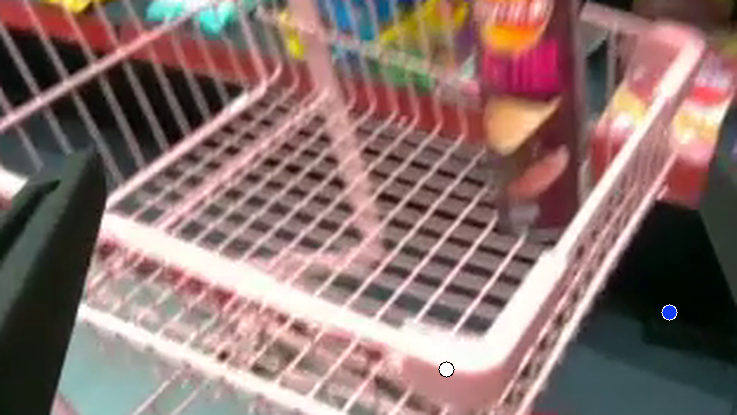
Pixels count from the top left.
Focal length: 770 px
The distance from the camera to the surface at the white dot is 30 cm.
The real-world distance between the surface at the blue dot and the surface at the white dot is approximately 85 cm.
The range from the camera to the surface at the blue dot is 106 cm.
